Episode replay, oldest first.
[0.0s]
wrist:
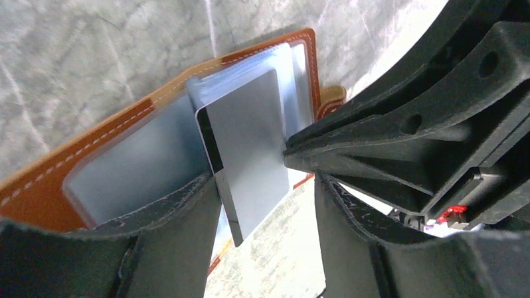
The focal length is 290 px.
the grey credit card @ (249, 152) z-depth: 15 cm
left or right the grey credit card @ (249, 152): Left
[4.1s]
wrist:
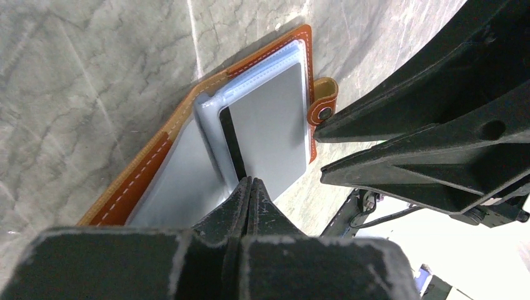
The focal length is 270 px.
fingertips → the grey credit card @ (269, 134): 3 cm
